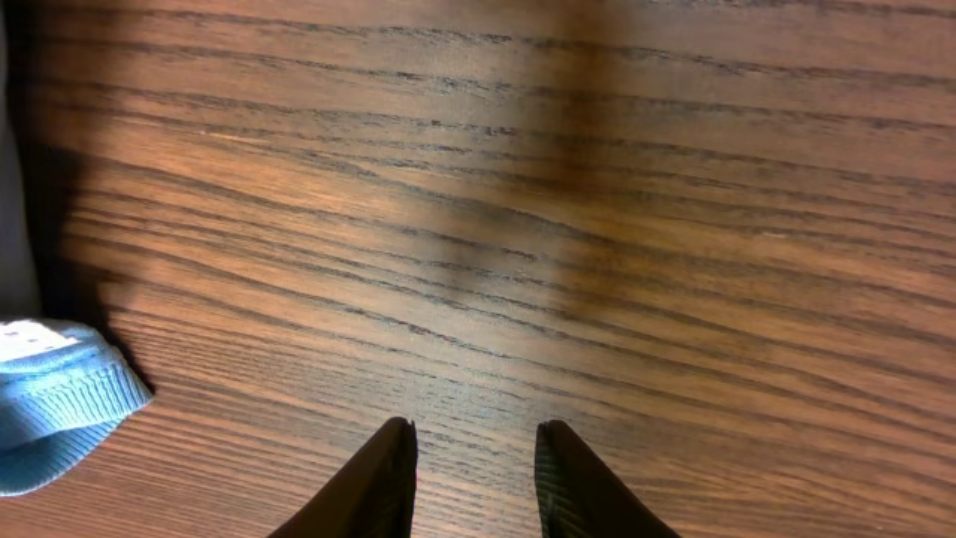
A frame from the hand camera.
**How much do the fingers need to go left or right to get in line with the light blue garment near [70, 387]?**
left by 104 mm

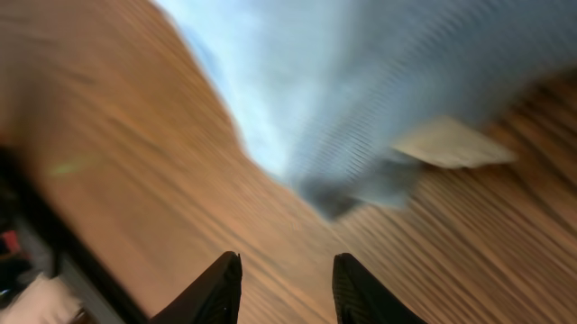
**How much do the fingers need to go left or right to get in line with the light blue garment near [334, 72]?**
right by 19 mm

